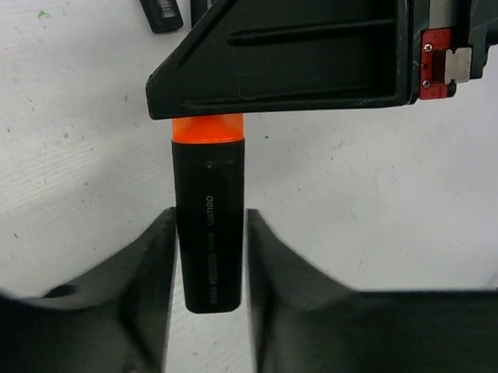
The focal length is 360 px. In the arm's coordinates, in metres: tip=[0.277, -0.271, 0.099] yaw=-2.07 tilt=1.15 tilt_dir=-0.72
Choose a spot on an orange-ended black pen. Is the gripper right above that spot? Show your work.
Orange-ended black pen: pixel (207, 143)
Where the gripper would land: (217, 215)
Offset right in the picture ≈ -0.015 m
Offset up in the picture ≈ 0.023 m
Picture right, in the arm's axes = (cos(yaw), sin(yaw)) = (cos(-2.07), sin(-2.07)) = (-0.479, -0.878)
Picture up, in the arm's axes = (-sin(yaw), cos(yaw)) = (0.878, -0.479)
Move = offset right × picture right + offset up × picture up = -0.015 × (-0.479, -0.878) + 0.023 × (0.878, -0.479) = (0.027, 0.002) m
Target = tip + move = (0.277, -0.271) + (0.027, 0.002) = (0.304, -0.269) m
Length of the move = √(0.027² + 0.002²) = 0.027 m
Lined up (within 0.02 m)? 0.027 ≥ 0.02, so no
